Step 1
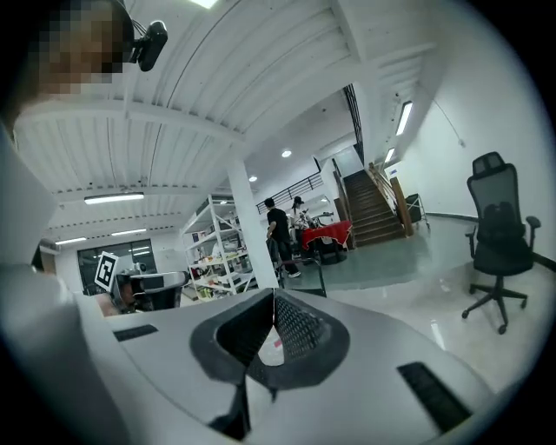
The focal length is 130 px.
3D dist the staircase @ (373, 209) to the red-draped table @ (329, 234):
2.3 metres
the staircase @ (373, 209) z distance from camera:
3.3 metres
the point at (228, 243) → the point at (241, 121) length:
2.0 metres
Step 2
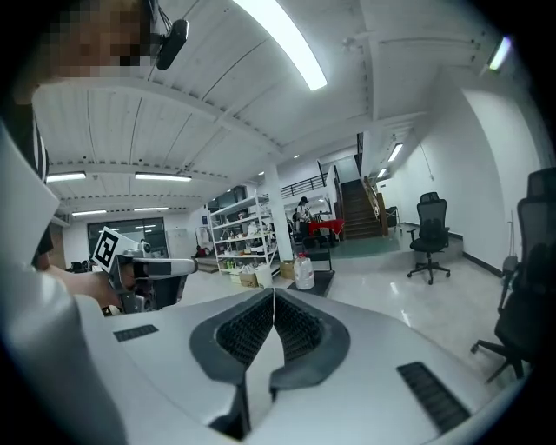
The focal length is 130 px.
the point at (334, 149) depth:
7.0 metres
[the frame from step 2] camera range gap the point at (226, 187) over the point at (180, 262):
3.9 metres
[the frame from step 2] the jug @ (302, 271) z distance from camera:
1.8 metres
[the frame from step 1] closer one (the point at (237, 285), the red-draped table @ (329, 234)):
the point at (237, 285)
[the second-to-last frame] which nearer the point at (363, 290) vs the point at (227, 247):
the point at (363, 290)
